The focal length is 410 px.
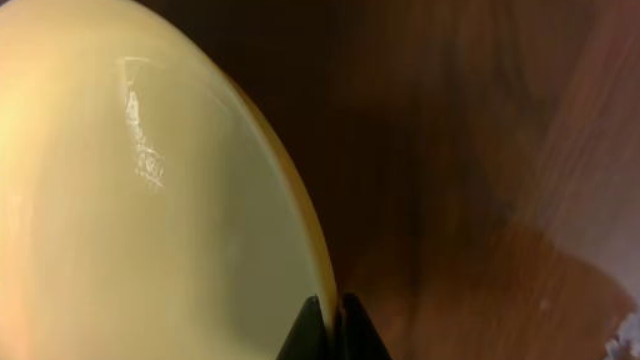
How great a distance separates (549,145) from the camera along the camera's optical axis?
12.2 centimetres

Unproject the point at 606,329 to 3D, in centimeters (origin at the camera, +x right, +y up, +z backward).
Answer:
(8.5, -4.4, -11.9)

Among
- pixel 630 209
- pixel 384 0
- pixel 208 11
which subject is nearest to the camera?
pixel 630 209

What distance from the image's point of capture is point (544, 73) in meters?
0.122

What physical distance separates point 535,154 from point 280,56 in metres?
0.101

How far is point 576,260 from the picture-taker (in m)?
0.122

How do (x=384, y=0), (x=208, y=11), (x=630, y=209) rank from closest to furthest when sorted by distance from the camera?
(x=630, y=209) → (x=384, y=0) → (x=208, y=11)

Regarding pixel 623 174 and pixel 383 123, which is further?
pixel 383 123

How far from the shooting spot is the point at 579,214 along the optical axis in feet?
0.396

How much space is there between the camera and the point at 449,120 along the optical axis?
136 millimetres

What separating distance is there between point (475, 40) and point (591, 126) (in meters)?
0.044

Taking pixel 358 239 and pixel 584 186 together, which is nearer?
pixel 584 186

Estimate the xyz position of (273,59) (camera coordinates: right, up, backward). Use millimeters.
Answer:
(-19, 50, -166)

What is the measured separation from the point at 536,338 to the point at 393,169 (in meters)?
0.071

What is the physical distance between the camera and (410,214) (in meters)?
0.144

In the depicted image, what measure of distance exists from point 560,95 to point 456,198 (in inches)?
1.72

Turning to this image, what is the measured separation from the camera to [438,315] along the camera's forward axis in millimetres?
140

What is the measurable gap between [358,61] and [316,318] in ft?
0.330

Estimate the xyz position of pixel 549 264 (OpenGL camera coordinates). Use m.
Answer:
(0.071, -0.026, -0.125)

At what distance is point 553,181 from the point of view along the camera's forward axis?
122 mm

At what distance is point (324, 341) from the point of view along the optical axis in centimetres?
7.6

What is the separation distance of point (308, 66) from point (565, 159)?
0.313 feet

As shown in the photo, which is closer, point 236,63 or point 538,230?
point 538,230
